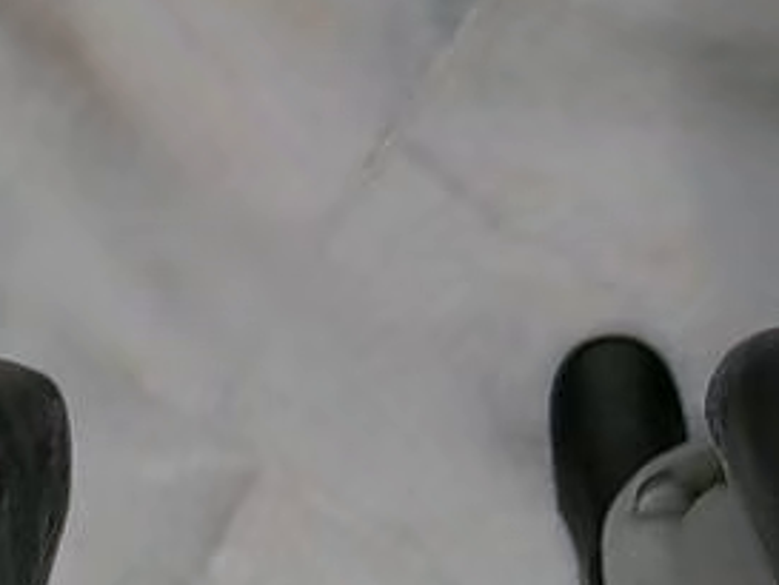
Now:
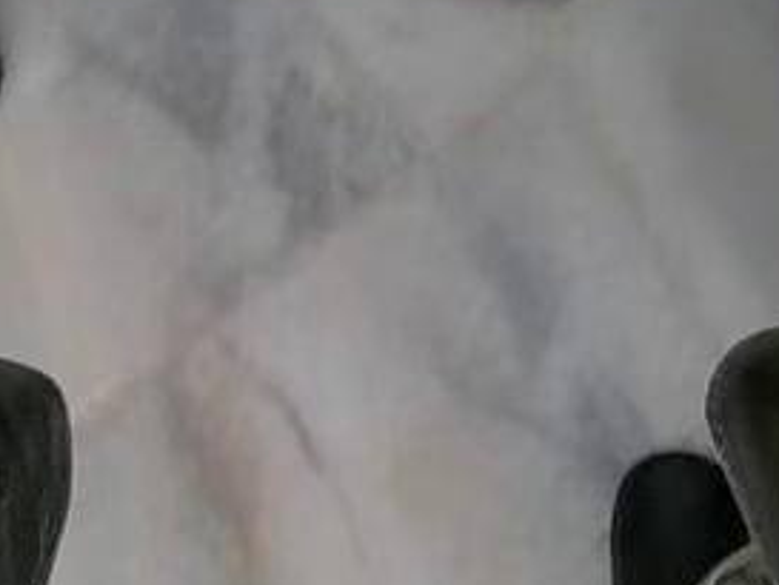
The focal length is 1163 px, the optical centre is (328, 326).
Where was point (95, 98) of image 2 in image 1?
out of view
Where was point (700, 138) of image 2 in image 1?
out of view
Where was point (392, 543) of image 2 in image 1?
[215, 16]
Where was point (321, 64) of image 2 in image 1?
out of view
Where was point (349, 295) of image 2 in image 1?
out of view
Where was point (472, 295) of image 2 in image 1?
out of view
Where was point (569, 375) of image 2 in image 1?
out of view
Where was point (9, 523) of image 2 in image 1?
on the gripper
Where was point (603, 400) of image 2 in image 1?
out of view
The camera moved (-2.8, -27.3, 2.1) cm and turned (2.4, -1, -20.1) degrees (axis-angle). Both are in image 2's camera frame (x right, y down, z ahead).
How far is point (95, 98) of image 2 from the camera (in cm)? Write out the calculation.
In image 1: out of view, so can't triangulate
Depth ≈ 66.8 cm
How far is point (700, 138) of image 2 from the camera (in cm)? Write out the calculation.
In image 1: out of view, so can't triangulate
Depth ≈ 61.8 cm
